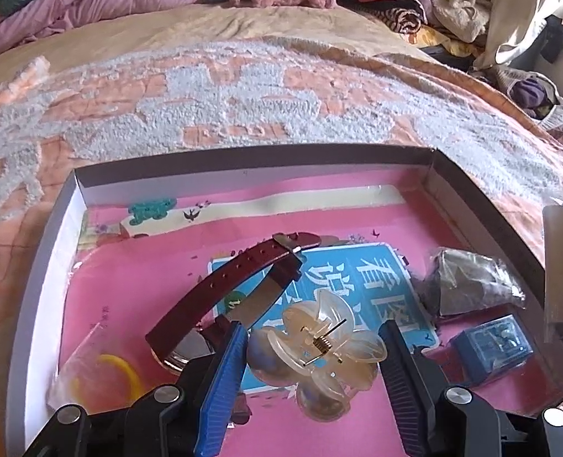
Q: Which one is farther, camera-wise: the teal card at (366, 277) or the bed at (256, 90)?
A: The bed.
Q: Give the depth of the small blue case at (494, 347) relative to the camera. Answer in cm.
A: 14.5 cm.
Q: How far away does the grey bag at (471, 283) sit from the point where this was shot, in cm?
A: 17.2 cm.
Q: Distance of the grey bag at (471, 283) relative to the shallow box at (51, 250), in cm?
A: 24.7 cm.
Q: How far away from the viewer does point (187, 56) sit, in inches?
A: 20.4 in.
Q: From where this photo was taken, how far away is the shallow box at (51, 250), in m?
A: 0.169 m.
